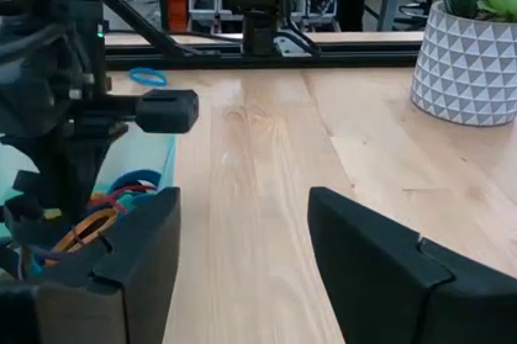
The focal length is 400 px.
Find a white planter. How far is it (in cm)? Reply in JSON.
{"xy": [480, 58], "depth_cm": 44.3}
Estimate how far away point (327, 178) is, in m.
0.406
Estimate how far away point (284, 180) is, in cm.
40.4
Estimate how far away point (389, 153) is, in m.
0.439
